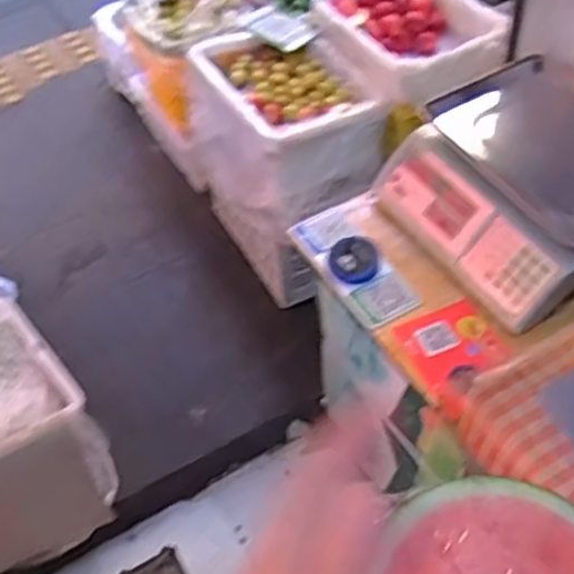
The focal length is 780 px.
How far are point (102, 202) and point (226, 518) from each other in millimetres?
1026

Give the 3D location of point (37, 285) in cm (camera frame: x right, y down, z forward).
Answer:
(-65.2, -0.4, 203.7)

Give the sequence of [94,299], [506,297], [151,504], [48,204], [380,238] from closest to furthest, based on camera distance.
[506,297]
[380,238]
[151,504]
[94,299]
[48,204]

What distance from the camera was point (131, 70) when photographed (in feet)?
7.42

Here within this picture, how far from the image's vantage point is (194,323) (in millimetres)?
1807

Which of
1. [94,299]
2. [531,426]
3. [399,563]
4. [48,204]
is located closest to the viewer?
[399,563]

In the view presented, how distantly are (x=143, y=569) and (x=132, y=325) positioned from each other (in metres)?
0.57

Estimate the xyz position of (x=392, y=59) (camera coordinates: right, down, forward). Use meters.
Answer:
(0.210, -0.453, 1.582)

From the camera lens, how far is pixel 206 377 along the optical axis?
1682 mm

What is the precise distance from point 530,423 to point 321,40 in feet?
4.07

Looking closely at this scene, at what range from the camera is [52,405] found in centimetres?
119.3

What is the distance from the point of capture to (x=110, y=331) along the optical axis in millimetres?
1864

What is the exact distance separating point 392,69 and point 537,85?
46.8 centimetres

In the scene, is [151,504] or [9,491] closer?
[9,491]

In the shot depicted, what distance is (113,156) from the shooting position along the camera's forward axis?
7.729ft

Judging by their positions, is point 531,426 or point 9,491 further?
point 9,491

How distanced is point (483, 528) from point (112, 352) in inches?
60.50

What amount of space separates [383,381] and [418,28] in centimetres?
88.4

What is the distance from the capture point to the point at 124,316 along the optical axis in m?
1.90

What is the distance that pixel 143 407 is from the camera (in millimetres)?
1655

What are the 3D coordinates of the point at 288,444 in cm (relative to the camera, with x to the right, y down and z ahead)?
(0.3, 33.2, 163.5)

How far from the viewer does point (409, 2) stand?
5.831ft

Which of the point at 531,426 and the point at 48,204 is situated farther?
the point at 48,204
